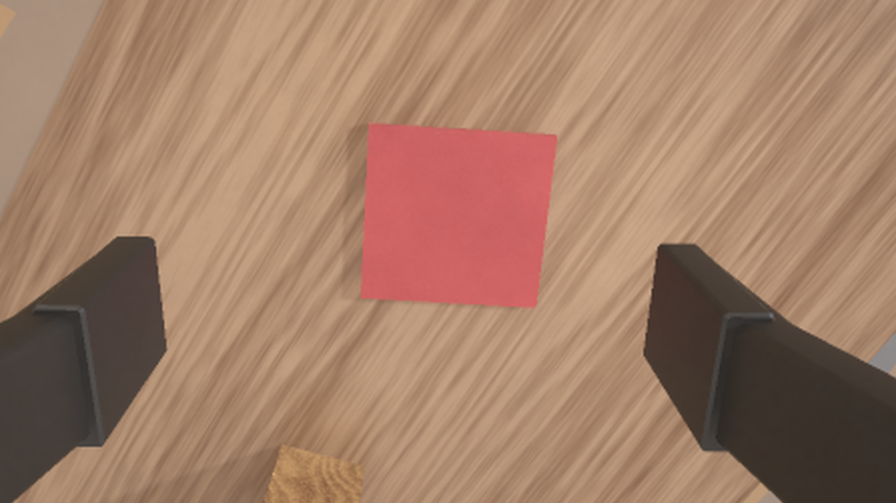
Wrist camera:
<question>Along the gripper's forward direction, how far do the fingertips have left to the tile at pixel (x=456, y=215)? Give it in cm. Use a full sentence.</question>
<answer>The tile at pixel (x=456, y=215) lies ahead of the gripper tips, along the gripper axis, by 8.7 centimetres.</answer>
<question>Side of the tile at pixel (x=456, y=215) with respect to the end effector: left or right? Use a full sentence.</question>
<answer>With the gripper as reference, the tile at pixel (x=456, y=215) sits to the right.</answer>
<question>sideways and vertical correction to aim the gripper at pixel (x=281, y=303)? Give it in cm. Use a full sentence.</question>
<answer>To center pixel (x=281, y=303) on the tool axis, the gripper moves 4.5 centimetres to the left and 5.0 centimetres down.</answer>
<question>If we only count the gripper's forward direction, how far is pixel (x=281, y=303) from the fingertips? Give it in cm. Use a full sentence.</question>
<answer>The remaining forward travel before the fingers are even with pixel (x=281, y=303) is 8.9 centimetres.</answer>
